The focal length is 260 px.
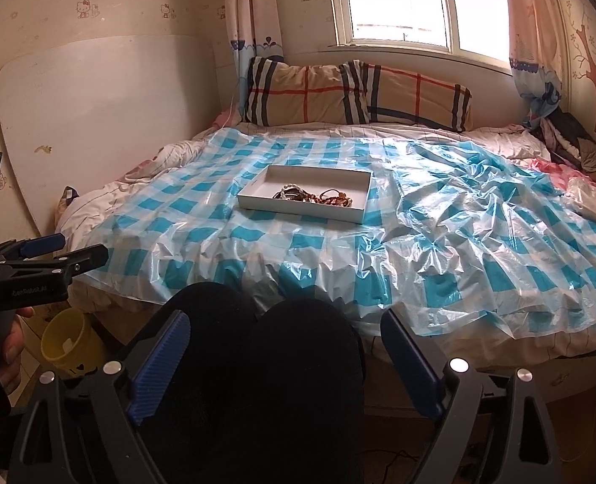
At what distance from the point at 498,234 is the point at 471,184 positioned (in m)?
0.272

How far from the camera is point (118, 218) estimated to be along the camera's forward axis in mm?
530

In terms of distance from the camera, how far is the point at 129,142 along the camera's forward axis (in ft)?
2.862

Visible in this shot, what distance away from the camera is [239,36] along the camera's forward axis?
101.7 cm

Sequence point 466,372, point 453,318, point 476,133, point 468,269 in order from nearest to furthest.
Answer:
point 466,372 < point 453,318 < point 468,269 < point 476,133

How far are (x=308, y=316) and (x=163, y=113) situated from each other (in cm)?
121.7

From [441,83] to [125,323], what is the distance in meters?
1.634

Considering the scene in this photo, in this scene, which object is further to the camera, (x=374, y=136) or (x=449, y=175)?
(x=374, y=136)

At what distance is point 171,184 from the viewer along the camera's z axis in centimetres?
73.1

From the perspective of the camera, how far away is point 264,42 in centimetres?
111.7

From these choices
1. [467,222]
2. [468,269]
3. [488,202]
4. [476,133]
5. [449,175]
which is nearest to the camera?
[468,269]

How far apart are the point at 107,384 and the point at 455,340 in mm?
347

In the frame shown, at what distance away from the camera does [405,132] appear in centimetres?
99.9

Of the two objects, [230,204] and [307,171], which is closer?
[230,204]

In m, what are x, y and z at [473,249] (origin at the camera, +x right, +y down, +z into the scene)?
(0.284, 0.011, 0.351)

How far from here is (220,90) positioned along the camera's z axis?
55.33 inches

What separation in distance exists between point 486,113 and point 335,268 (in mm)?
1396

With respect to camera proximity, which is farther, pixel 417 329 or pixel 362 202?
pixel 362 202

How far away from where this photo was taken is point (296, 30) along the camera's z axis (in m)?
1.108

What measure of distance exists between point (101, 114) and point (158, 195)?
1.628 ft

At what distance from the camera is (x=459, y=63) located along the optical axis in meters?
0.957

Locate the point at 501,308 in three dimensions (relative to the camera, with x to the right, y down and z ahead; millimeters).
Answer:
(282, 90, 269)

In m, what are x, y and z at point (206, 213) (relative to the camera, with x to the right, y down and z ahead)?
(-0.219, -0.070, 0.596)
